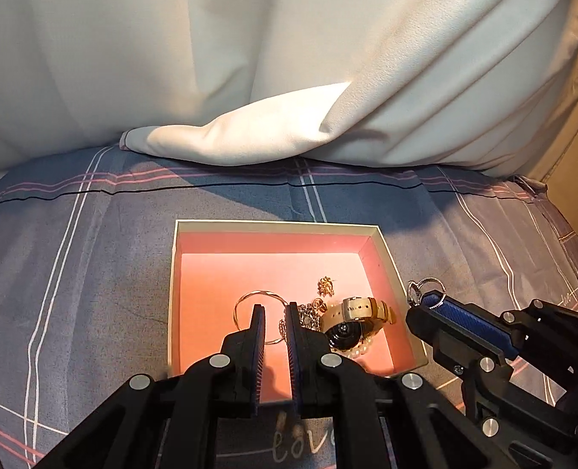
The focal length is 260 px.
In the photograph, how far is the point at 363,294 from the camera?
264mm

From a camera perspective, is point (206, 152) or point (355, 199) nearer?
point (206, 152)

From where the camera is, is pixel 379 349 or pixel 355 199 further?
pixel 355 199

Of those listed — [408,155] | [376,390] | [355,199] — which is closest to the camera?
[376,390]

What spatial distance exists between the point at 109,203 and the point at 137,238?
0.08 meters

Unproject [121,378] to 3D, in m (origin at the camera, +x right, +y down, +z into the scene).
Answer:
(-0.135, 0.117, 0.157)

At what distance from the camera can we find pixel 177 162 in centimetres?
32.4

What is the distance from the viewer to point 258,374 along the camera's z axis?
0.248 ft

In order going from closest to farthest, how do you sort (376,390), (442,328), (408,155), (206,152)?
(376,390), (442,328), (206,152), (408,155)

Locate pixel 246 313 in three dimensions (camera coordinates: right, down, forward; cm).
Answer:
(-3.7, 7.0, 22.4)

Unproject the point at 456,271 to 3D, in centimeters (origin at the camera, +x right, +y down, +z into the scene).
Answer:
(22.5, 4.7, 29.7)

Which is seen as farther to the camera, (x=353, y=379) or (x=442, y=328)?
(x=442, y=328)

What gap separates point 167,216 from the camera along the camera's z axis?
10.73 inches

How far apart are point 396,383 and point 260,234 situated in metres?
0.19

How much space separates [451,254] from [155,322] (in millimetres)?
365

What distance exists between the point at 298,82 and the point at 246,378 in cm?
27.7

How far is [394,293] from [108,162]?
404mm

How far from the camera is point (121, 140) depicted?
0.32 meters

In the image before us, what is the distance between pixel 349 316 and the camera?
0.619 ft

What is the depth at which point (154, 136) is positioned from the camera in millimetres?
287

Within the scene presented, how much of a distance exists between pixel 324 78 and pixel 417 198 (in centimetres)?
24.0

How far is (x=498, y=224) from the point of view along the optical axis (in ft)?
1.29

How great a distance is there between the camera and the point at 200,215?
0.28 meters
